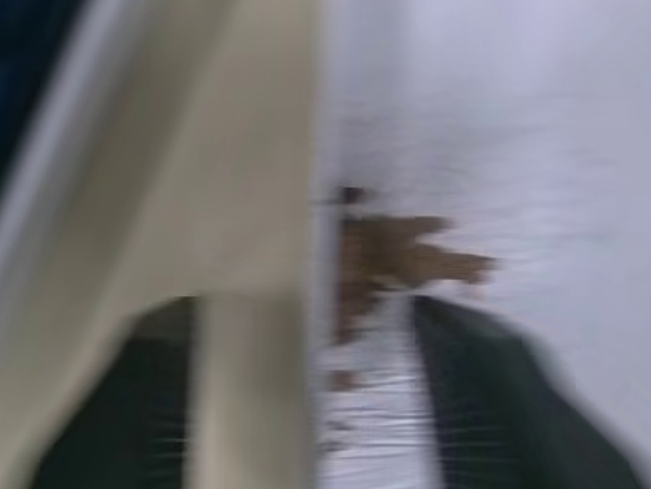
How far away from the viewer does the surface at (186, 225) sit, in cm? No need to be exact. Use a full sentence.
The depth of the surface at (186, 225) is 10 centimetres.
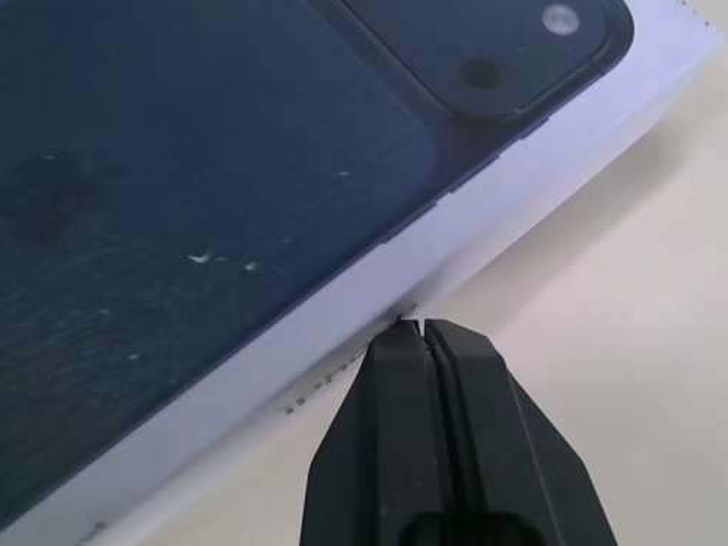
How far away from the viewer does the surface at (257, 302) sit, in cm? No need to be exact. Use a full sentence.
The depth of the surface at (257, 302) is 8 centimetres.
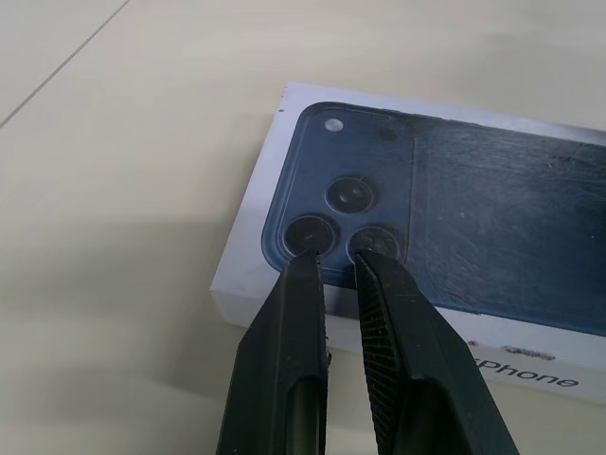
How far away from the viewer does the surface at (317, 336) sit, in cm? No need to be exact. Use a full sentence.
The depth of the surface at (317, 336) is 6 centimetres.
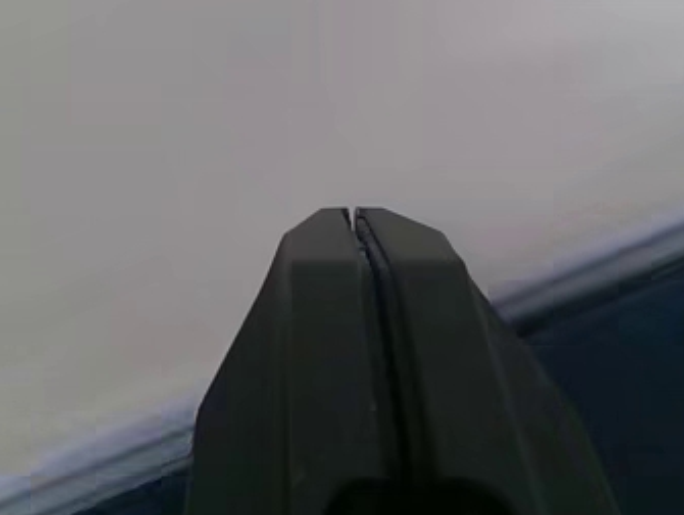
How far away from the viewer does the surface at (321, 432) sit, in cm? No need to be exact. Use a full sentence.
The depth of the surface at (321, 432) is 6 centimetres.
